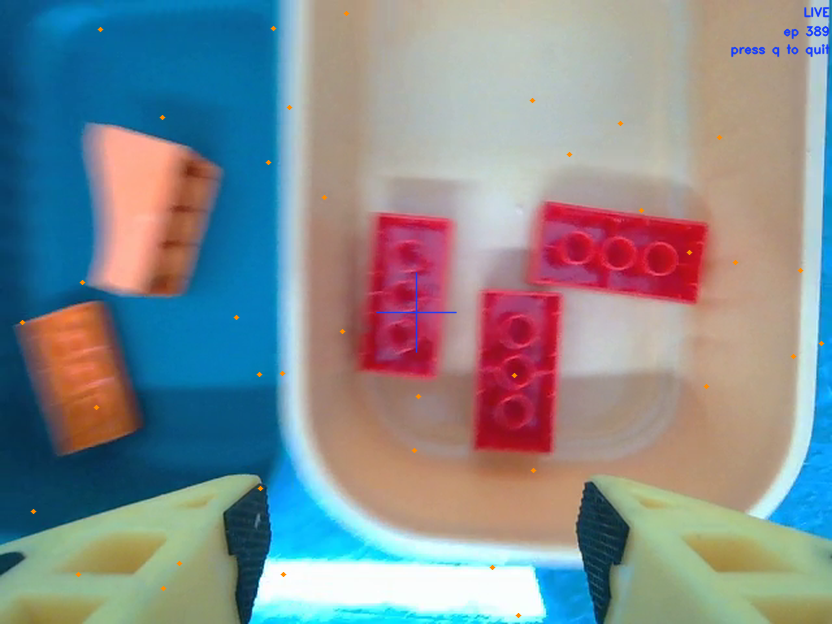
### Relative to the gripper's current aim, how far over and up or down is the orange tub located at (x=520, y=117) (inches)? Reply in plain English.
The move is 1.7 inches to the right and 2.0 inches up.

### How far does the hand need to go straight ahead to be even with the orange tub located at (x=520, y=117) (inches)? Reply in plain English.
Roughly 6.4 inches.

